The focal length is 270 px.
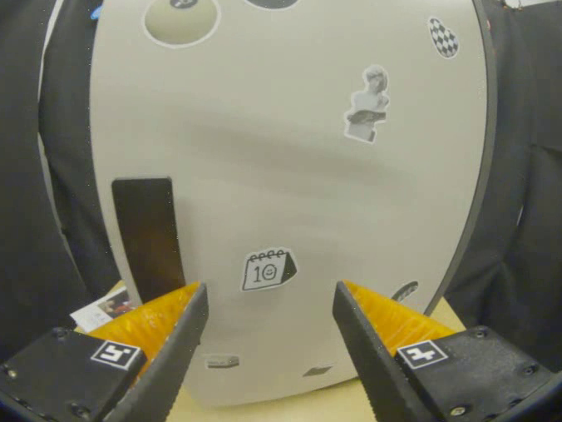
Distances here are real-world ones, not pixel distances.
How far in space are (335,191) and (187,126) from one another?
0.361 feet

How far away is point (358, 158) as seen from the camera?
18.4 cm

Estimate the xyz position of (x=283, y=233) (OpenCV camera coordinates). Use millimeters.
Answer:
(2, 18, 189)

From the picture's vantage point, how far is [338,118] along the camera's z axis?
0.167 meters

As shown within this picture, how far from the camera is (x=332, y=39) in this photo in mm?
142

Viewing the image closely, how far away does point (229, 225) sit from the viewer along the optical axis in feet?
0.567

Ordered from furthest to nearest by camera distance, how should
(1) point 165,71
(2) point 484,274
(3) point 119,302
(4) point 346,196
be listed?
(2) point 484,274 → (3) point 119,302 → (4) point 346,196 → (1) point 165,71

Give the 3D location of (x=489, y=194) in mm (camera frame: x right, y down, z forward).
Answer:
(785, -50, 804)

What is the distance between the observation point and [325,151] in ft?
0.569

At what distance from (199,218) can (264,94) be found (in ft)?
0.312

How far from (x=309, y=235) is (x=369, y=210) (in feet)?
0.176

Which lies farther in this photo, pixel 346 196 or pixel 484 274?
pixel 484 274

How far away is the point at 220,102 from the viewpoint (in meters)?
0.140

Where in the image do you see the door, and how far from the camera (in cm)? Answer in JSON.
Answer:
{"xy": [291, 154], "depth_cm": 16.6}

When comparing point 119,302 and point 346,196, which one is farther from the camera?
point 119,302

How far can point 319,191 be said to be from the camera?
184 millimetres

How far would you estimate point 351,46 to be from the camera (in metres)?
0.147

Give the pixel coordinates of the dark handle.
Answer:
[148, 237]

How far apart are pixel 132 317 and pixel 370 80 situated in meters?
0.218
